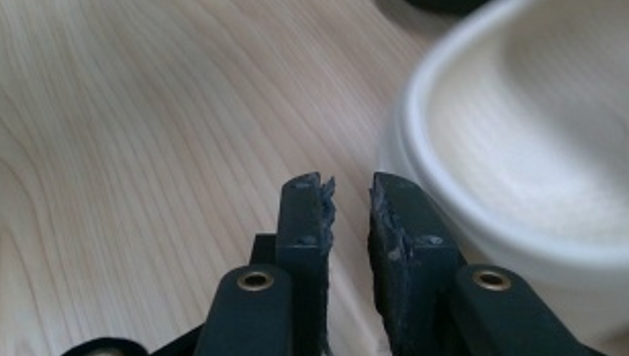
<question>What distance separates point (x=84, y=176) from the camera? (in m) Round it.</question>
<answer>0.18</answer>
<question>the depth at point (x=21, y=342)? (in m) Round it.</question>
<answer>0.15</answer>
<question>Check which of point (x=384, y=117) and point (x=327, y=19) is farther from the camera.</question>
<answer>point (x=327, y=19)</answer>
<question>Need the camera-distance difference: point (x=156, y=27) minus point (x=221, y=144). (in m) Round it.</question>
<answer>0.04</answer>
<question>Distance of point (x=315, y=58) from the lens? (in m) Round it.</question>
<answer>0.20</answer>
<question>Not the pixel distance, the real one: how far is point (x=384, y=117) from point (x=315, y=58)? (in m) Round it.</question>
<answer>0.05</answer>
<question>Q: distance between point (x=327, y=19) and point (x=84, y=176)? (in m) Round it.</question>
<answer>0.13</answer>
